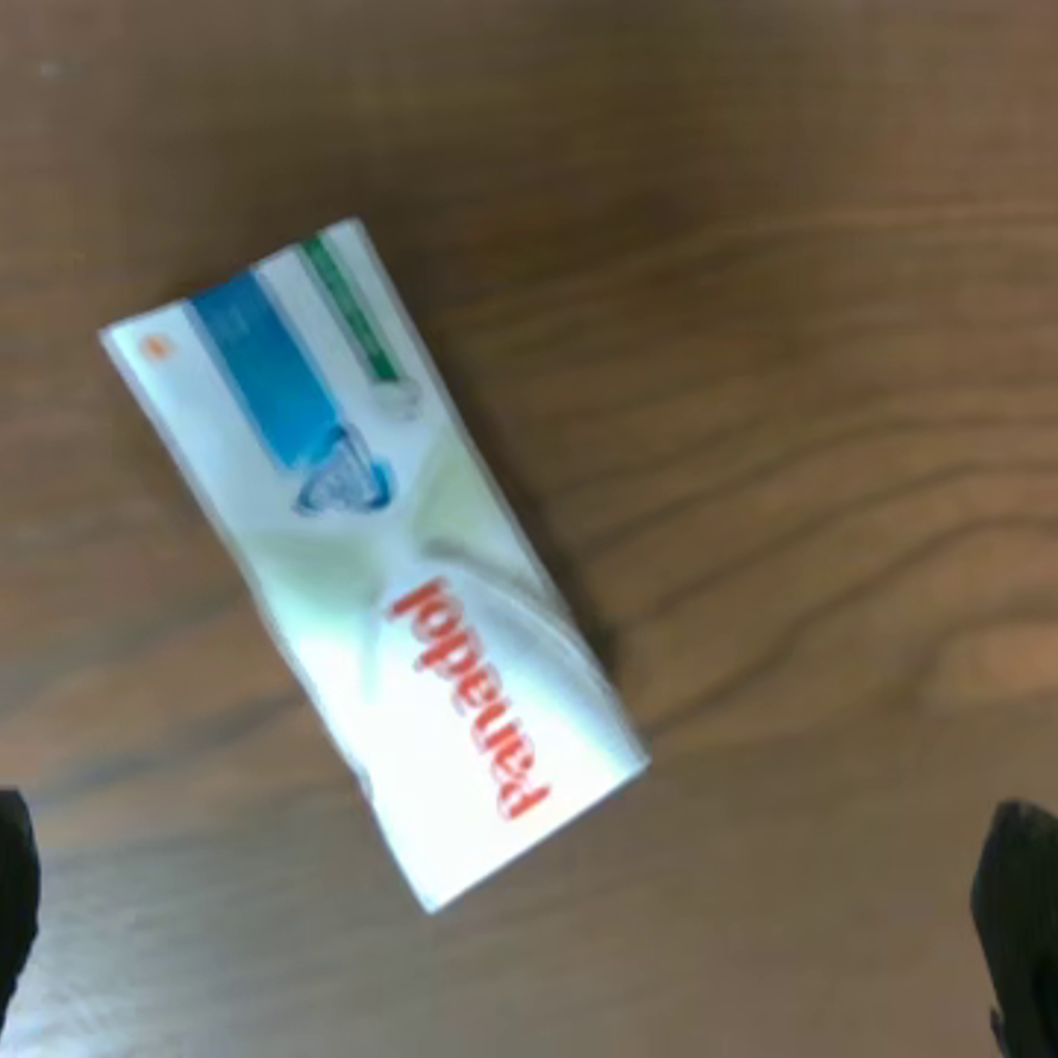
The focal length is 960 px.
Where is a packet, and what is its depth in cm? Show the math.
Pixel: (280, 368)
Endpoints: (230, 280), (544, 835)
Span in pixels = sqrt((544 - 230)^2 + (835 - 280)^2) = 638 px
Actual span ≈ 11.7 cm
Distance = focal length * actual span / span in pixels = 960 * 11.7 / 638 = 17.6 cm
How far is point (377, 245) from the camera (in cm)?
20.5
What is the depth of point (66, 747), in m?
0.188
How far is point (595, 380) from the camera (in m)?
0.215
